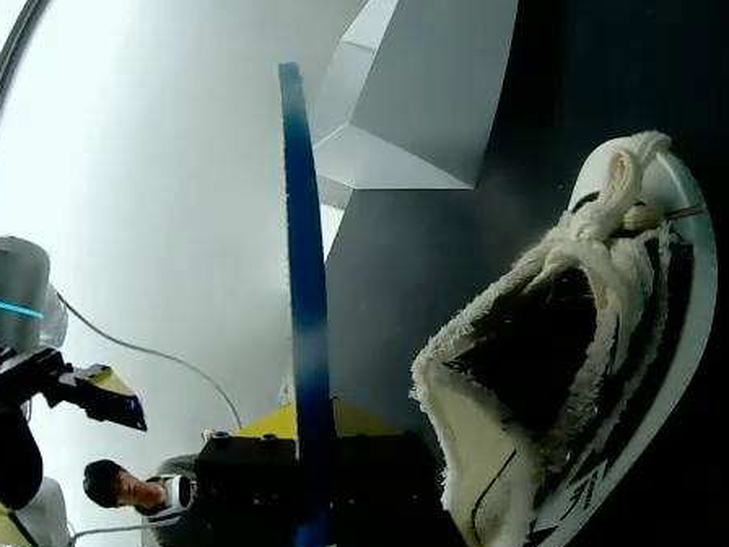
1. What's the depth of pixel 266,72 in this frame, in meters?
1.292 m
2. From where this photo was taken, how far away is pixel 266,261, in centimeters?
154.2 cm
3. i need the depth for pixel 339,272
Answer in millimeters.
611 mm
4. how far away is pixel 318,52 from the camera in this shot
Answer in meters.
1.332 m
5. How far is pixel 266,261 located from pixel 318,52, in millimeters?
1017 mm
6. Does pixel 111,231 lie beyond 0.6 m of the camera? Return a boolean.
true
